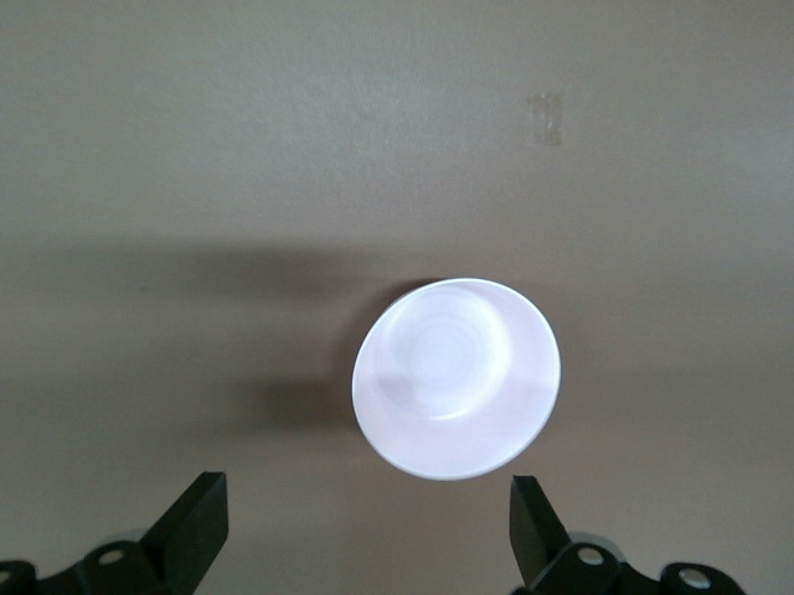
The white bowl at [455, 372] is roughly 12.8 centimeters across.
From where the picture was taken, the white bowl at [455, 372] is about 31.7 centimeters away.
